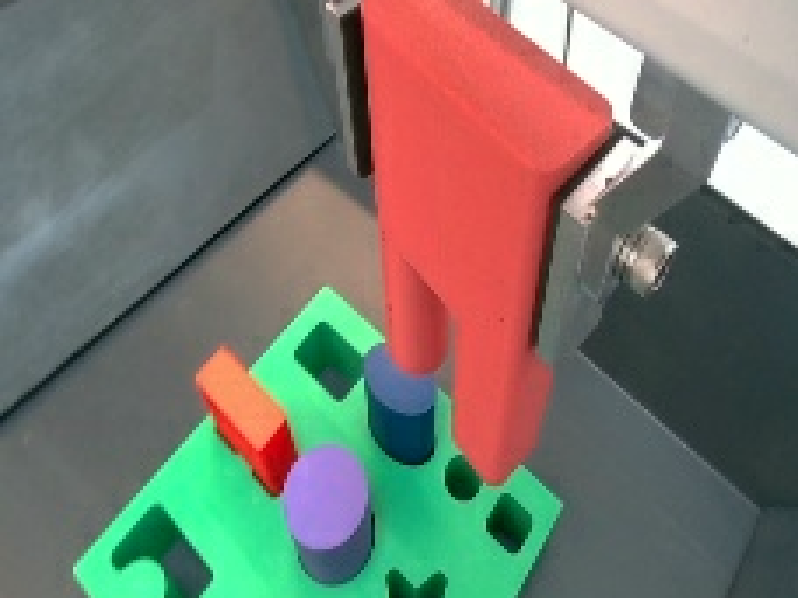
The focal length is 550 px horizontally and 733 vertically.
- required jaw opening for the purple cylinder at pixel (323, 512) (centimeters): 4.6
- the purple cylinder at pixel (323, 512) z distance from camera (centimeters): 31.7
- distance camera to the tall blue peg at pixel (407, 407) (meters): 0.349
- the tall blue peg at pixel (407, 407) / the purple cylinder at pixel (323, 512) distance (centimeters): 7.1
